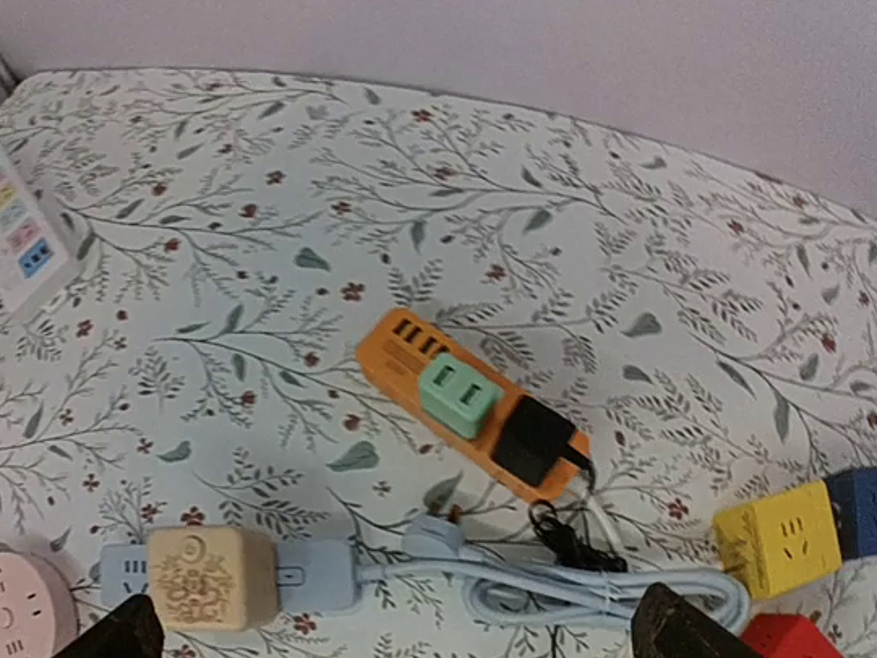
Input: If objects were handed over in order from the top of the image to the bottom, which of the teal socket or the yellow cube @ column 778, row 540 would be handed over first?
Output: the teal socket
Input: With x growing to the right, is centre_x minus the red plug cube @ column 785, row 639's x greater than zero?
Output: no
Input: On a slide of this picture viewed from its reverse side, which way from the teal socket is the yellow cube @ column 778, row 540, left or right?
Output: left
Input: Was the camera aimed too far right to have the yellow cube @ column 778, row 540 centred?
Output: no
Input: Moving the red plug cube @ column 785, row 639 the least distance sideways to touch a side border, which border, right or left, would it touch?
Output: right
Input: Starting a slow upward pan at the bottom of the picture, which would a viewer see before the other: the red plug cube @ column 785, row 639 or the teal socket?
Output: the red plug cube
